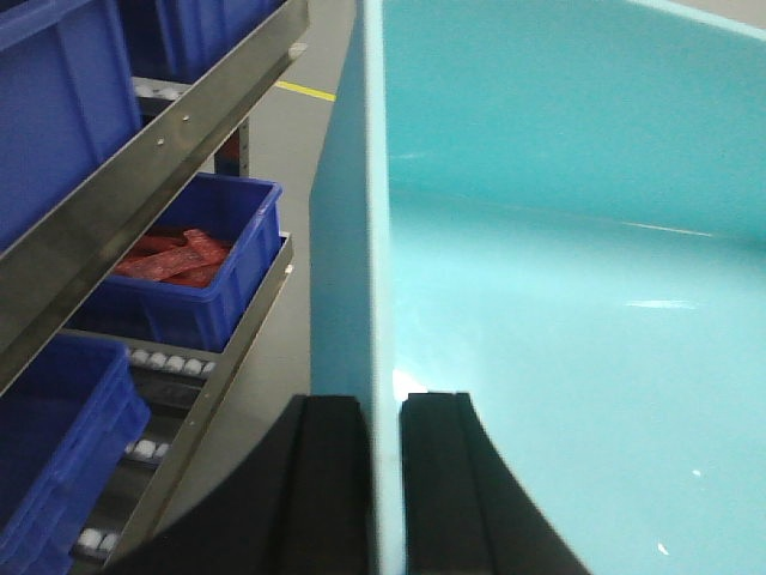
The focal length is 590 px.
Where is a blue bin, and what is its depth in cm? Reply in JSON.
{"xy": [56, 419], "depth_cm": 97.0}
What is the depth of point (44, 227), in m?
0.47
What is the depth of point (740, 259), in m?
0.29
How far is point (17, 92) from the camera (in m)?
0.44
